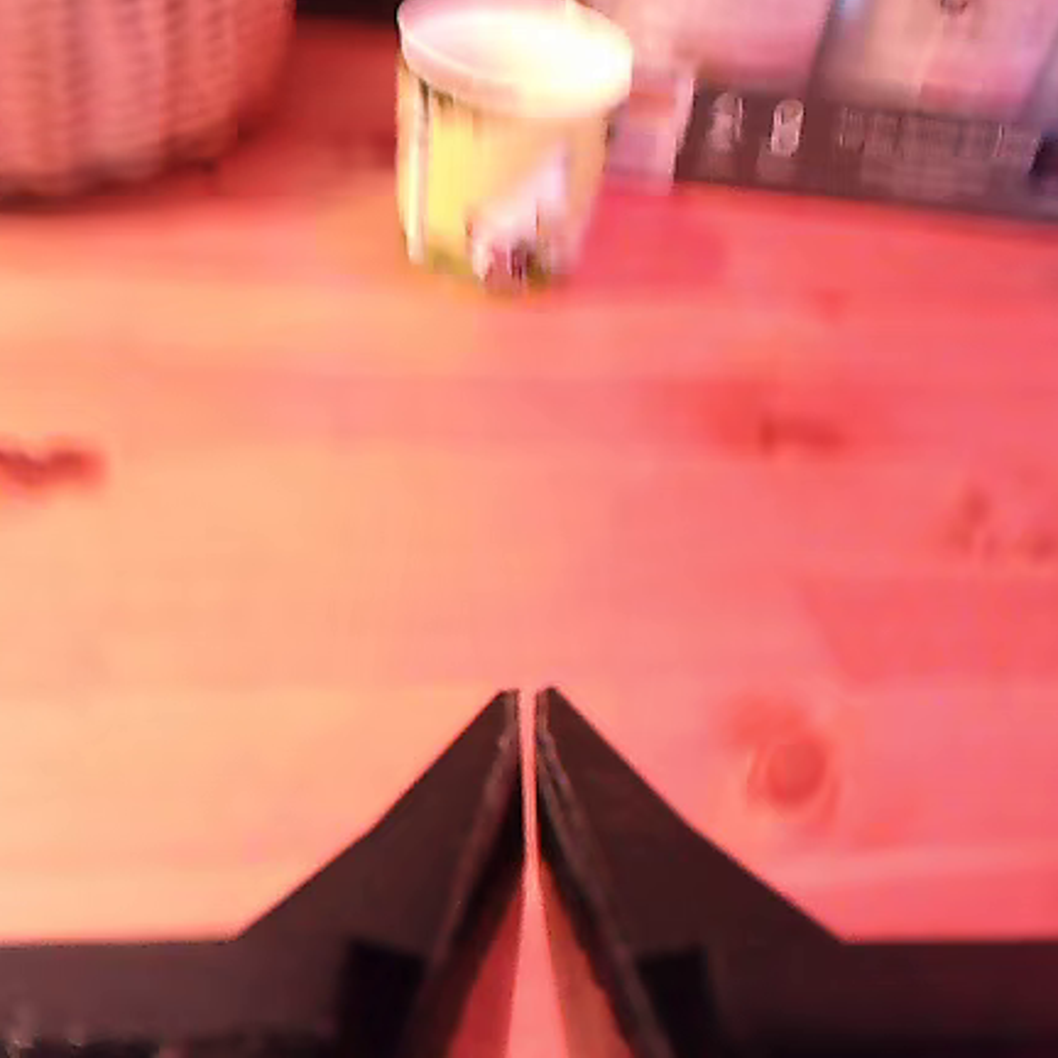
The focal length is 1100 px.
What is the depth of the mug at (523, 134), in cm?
38.1
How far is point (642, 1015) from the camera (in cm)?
6.8
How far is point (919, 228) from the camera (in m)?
0.502
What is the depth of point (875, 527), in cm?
34.9
